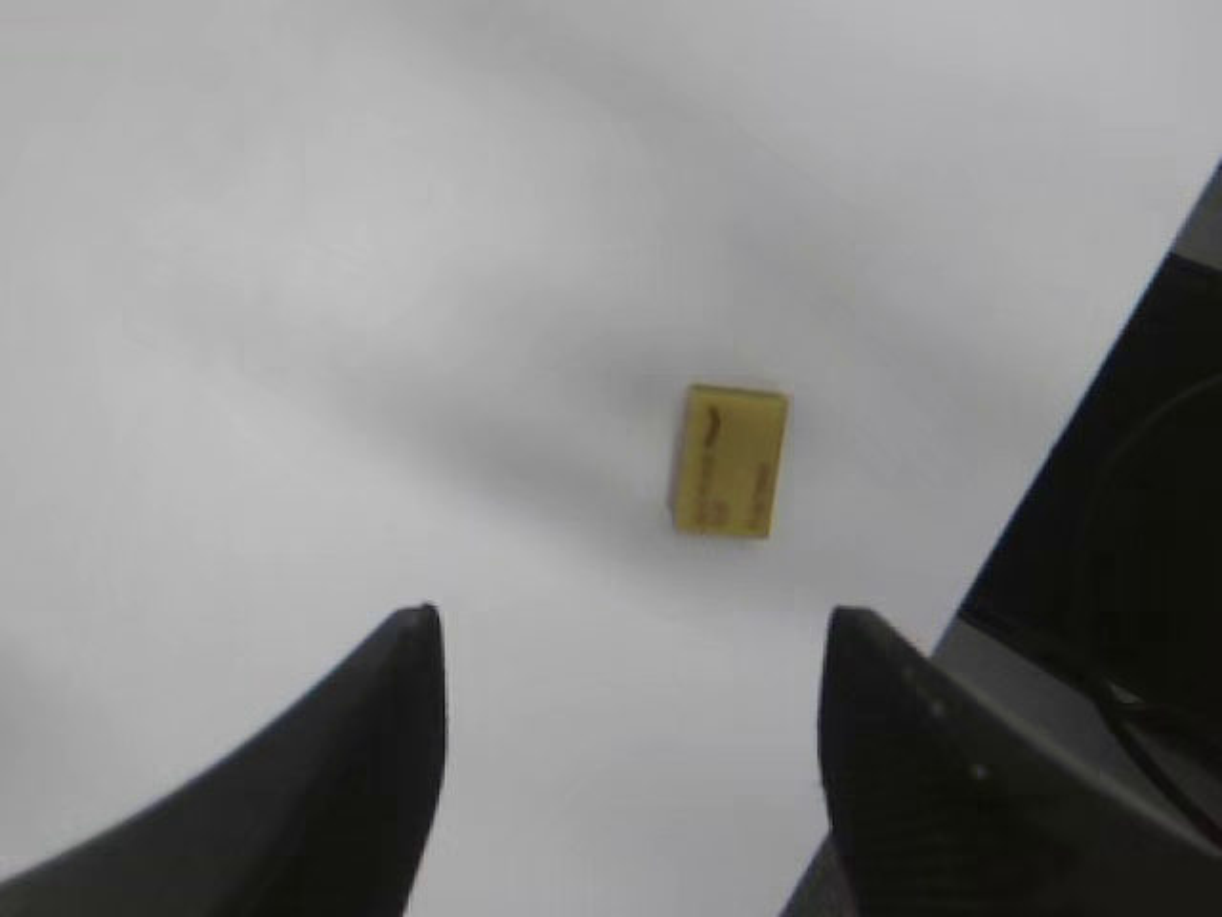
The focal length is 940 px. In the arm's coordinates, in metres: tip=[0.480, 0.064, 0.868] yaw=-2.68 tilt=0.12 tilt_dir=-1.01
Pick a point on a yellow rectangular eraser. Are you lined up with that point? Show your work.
Yellow rectangular eraser: at (732, 425)
Spot straight below the gripper: (630, 478)
Offset right in the picture ≈ 0.021 m
Offset up in the picture ≈ 0.015 m
Picture right, in the arm's axes = (cos(yaw), sin(yaw)) = (cos(-2.68), sin(-2.68)) = (-0.895, -0.445)
Picture up, in the arm's axes = (-sin(yaw), cos(yaw)) = (0.445, -0.895)
Move = offset right * picture right + offset up * picture up = 0.021 * (-0.895, -0.445) + 0.015 * (0.445, -0.895) = (-0.012, -0.023) m
Goal = tip + move = (0.480, 0.064) + (-0.012, -0.023) = (0.468, 0.041) m
Distance to move = sqrt((-0.012)^2 + (-0.023)^2) = 0.026 m
Lined up (within 0.02 m)? 0.026 >= 0.02, so no
